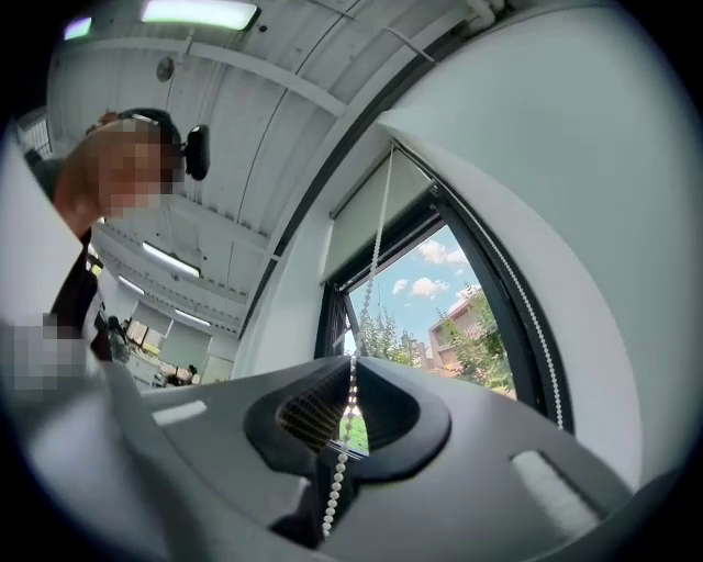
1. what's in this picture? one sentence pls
A fisheye wrist view of a white beaded chain hanging in front of a gripper, with a dark-framed window behind it and a person with a blurred face on the left.
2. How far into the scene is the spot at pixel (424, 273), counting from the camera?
61.0 cm
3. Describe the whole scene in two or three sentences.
The camera looks up past a grey gripper at a dark-framed window with a pale shade at the top and a beaded chain hanging down. Outside there's blue sky with some clouds, trees and a building. On the left is a person with a pixelated face and something dark strapped to their head, under a white ceiling with strip lights.
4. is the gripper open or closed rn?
I can't tell for sure from this view.
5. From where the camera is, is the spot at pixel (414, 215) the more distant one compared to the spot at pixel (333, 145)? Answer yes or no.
No
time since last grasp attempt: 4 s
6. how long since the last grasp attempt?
4 s
